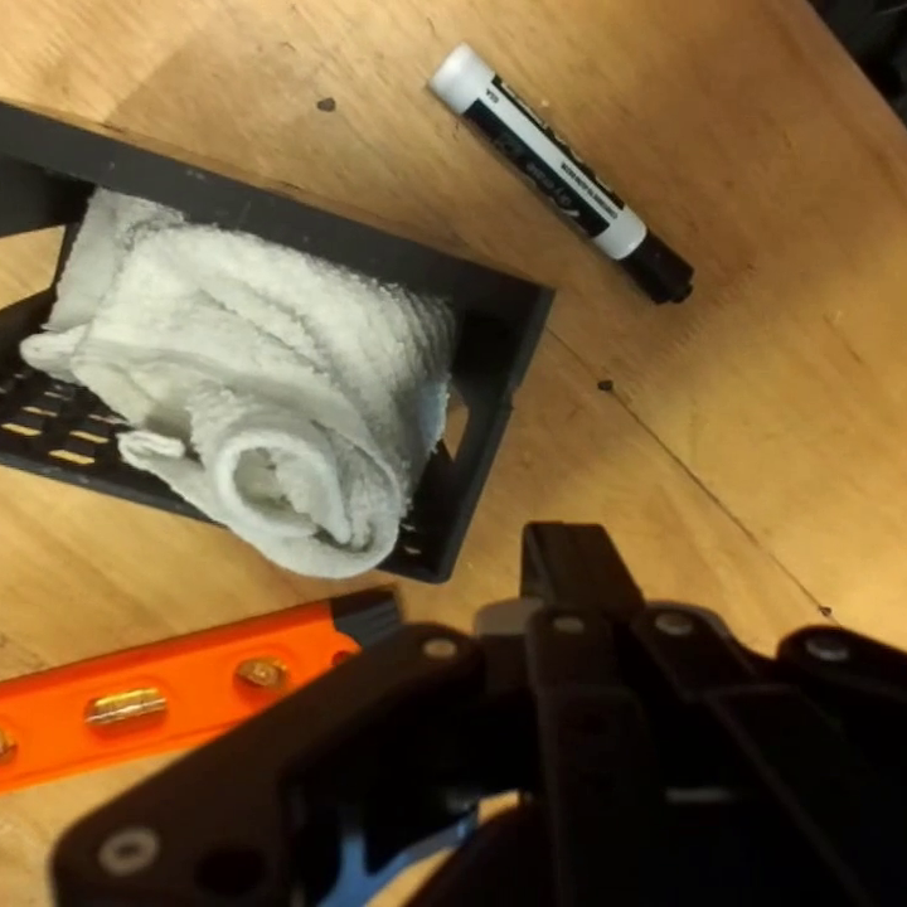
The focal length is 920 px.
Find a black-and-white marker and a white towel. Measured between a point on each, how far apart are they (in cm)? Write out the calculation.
Black-and-white marker: at (548, 170), depth ≈ 31.7 cm
White towel: at (271, 340), depth ≈ 21.0 cm
Gap in the image plane ≈ 10.8 cm
Depth gap = 31.7 - 21.0 = 10.7 cm
Total distance = √(gap in the image plane² + depth gap²) = √(10.8² + 10.7²) = 15.2 cm
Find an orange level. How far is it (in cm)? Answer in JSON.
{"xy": [95, 711], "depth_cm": 36.8}
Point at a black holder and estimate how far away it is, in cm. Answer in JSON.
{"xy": [296, 227], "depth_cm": 20.3}
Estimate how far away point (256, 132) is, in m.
0.322
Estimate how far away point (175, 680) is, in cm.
36.0
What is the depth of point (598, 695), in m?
0.103
